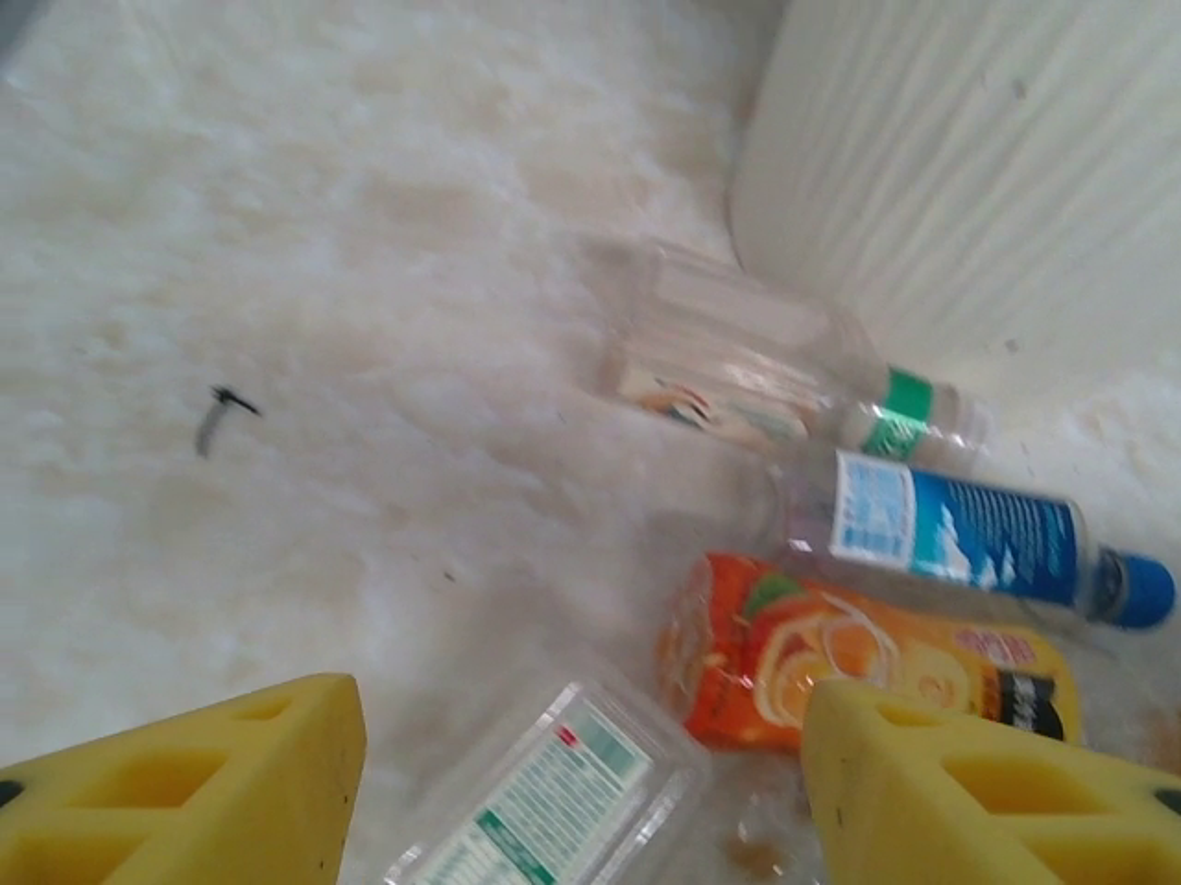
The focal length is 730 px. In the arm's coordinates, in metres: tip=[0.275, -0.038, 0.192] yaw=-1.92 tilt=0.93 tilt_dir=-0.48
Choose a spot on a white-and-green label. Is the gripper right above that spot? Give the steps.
White-and-green label: at (554, 802)
Spot straight below the gripper: (508, 763)
Error right in the picture ~ 0.012 m
Error up in the picture ~ -0.009 m
Picture right, in the arm's axes = (cos(yaw), sin(yaw)) = (cos(-1.92), sin(-1.92)) = (-0.342, -0.940)
Picture up, in the arm's axes = (-sin(yaw), cos(yaw)) = (0.940, -0.342)
Move = error right * picture right + error up * picture up = 0.012 * (-0.342, -0.940) + (-0.009) * (0.940, -0.342) = (-0.013, -0.008) m
New position = tip + move = (0.275, -0.038) + (-0.013, -0.008) = (0.262, -0.046) m
Length of the move = sqrt((-0.013)**2 + (-0.008)**2) = 0.015 m
Lined up (within 0.02 m)? 0.015 < 0.02, so yes
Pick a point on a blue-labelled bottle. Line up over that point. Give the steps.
Blue-labelled bottle: at (960, 526)
Spot straight below the gripper: (508, 763)
Error right in the picture ~ 0.156 m
Error up in the picture ~ 0.079 m
Picture right, in the arm's axes = (cos(yaw), sin(yaw)) = (cos(-1.92), sin(-1.92)) = (-0.342, -0.940)
Picture up, in the arm's axes = (-sin(yaw), cos(yaw)) = (0.940, -0.342)
Move = error right * picture right + error up * picture up = 0.156 * (-0.342, -0.940) + 0.079 * (0.940, -0.342) = (0.021, -0.174) m
New position = tip + move = (0.275, -0.038) + (0.021, -0.174) = (0.296, -0.212) m
Length of the move = sqrt(0.021**2 + (-0.174)**2) = 0.175 m
Lined up before moving (within 0.02 m)? 0.175 >= 0.02, so no
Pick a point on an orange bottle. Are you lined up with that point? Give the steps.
Orange bottle: at (868, 655)
Spot straight below the gripper: (508, 763)
Error right in the picture ~ 0.111 m
Error up in the picture ~ 0.032 m
Picture right, in the arm's axes = (cos(yaw), sin(yaw)) = (cos(-1.92), sin(-1.92)) = (-0.342, -0.940)
Picture up, in the arm's axes = (-sin(yaw), cos(yaw)) = (0.940, -0.342)
Move = error right * picture right + error up * picture up = 0.111 * (-0.342, -0.940) + 0.032 * (0.940, -0.342) = (-0.008, -0.115) m
New position = tip + move = (0.275, -0.038) + (-0.008, -0.115) = (0.267, -0.153) m
Length of the move = sqrt((-0.008)**2 + (-0.115)**2) = 0.115 m
Lined up (within 0.02 m)? 0.115 >= 0.02, so no
